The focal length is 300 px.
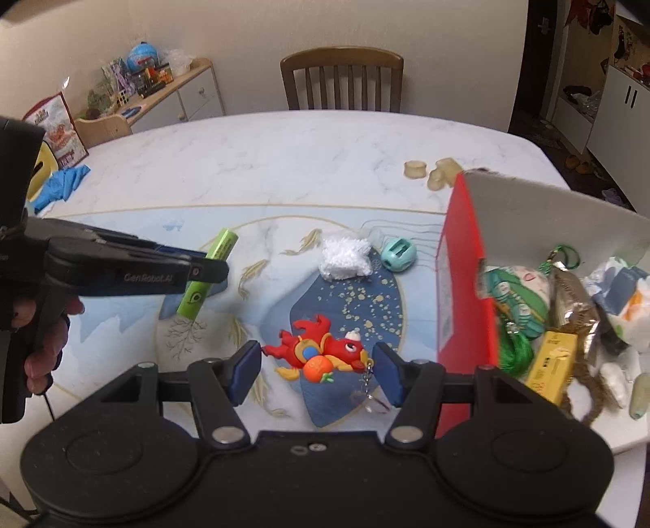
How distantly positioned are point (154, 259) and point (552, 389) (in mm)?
276

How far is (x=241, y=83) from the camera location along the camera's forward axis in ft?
3.485

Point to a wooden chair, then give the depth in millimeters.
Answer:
(342, 59), 890 millimeters

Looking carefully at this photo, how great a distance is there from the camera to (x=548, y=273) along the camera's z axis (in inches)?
8.98

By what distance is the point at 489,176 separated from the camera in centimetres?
20.7

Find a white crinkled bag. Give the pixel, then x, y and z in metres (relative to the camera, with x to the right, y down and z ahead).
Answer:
[345,258], at (0.025, -0.018, 0.279)

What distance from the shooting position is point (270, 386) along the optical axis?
23.4cm

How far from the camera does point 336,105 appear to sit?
1.060 m

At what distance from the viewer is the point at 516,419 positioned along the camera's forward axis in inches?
2.14

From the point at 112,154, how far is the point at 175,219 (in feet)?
1.421

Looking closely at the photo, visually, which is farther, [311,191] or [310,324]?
[311,191]

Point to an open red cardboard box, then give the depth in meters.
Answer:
(463,284), 0.187 meters

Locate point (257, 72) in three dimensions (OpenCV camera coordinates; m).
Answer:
(-0.252, -0.841, 1.019)

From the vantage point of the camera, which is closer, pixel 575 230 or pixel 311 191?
pixel 575 230

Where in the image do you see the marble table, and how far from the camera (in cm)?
(243, 162), 44.4 cm

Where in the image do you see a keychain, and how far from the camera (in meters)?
(320, 355), 0.134 meters

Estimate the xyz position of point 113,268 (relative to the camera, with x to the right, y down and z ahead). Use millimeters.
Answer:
(-91, -4, 112)

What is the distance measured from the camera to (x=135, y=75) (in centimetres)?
81.5

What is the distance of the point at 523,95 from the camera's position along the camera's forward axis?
1.955 m

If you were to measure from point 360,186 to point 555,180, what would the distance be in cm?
34.6

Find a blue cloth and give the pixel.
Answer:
[61,182]

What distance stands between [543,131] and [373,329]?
2857 millimetres

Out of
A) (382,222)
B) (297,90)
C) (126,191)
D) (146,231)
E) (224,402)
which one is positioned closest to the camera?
(224,402)
